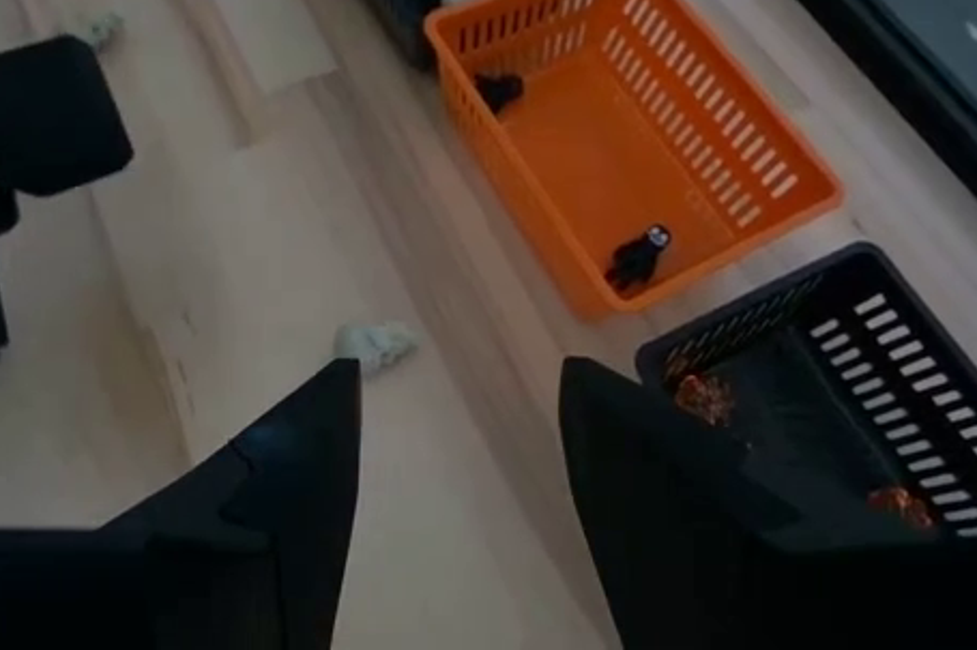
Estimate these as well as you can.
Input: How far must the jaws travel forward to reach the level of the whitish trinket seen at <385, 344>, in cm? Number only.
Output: 17.1
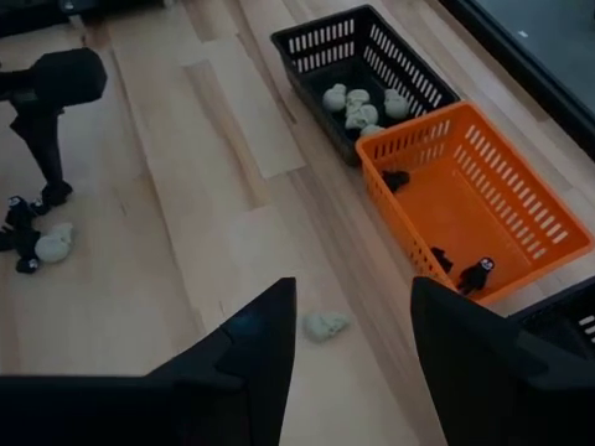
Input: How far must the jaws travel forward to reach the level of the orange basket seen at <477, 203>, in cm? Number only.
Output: 24.5
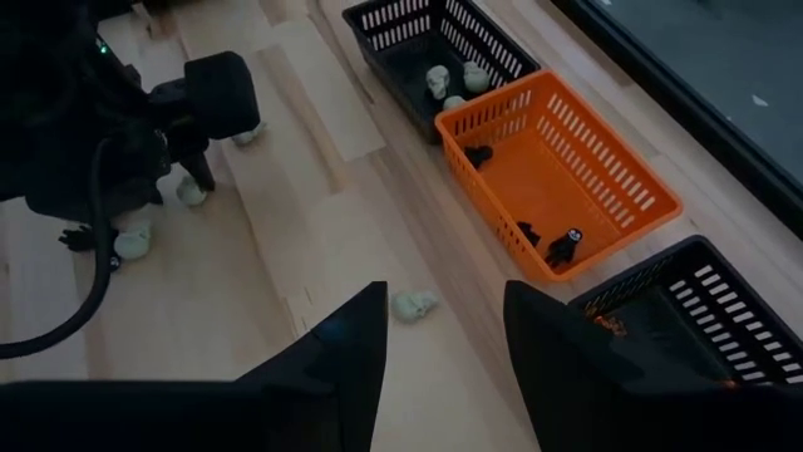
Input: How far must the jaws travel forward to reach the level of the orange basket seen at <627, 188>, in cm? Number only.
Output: 20.5
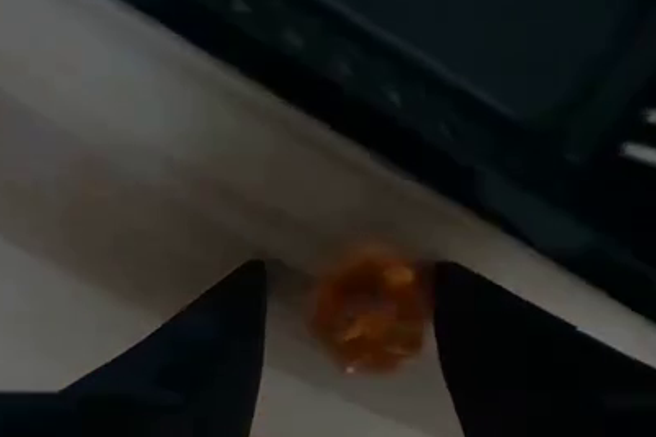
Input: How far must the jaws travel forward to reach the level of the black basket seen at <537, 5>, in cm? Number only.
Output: 0.7
